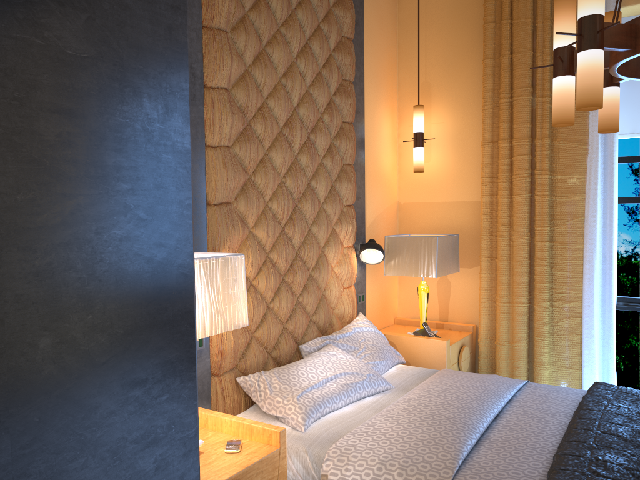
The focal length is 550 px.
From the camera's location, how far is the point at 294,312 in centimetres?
341

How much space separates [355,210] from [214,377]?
1.75 metres

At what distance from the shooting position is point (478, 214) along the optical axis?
14.6ft

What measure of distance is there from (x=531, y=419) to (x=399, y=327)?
196cm

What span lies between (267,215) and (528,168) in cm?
206

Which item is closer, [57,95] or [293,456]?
[57,95]

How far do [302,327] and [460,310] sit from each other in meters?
1.70

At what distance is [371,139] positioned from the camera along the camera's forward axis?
4389 mm

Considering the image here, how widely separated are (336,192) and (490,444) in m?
1.93

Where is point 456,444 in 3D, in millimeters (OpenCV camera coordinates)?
(594, 839, 2409)

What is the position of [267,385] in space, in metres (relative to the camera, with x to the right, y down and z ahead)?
(-0.28, 0.70, 2.90)

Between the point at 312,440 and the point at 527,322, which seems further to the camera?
the point at 527,322

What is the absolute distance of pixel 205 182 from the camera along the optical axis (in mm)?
2775

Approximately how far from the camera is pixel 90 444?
90 centimetres

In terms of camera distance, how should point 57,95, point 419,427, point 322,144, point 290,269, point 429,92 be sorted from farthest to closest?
point 429,92 → point 322,144 → point 290,269 → point 419,427 → point 57,95

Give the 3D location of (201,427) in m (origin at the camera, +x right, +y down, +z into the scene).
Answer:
(-0.53, 0.80, 2.50)

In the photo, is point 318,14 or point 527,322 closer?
point 318,14

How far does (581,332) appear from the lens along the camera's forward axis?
3972 mm

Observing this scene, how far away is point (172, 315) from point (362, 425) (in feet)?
6.07

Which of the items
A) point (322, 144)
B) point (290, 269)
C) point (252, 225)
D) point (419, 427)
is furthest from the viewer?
point (322, 144)

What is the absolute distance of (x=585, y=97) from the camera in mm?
1954

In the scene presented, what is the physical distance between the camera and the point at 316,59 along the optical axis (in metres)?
3.57

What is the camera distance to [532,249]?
4.12 m
